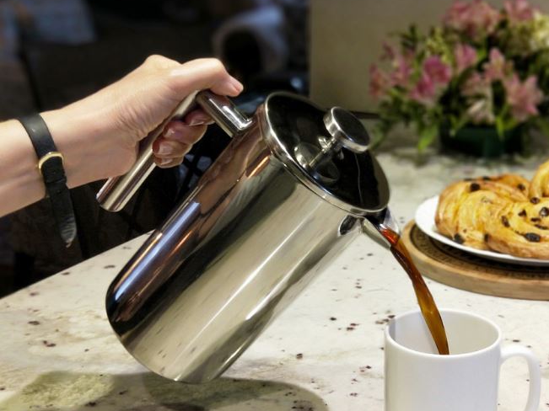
| the vase at (482,141) to the surface at (264,144) dist | 80 centimeters. |
| the white ceramic mug at (448,395) depth estimate | 89 centimeters. |
| camera range to the french press lid | 93 centimeters. |
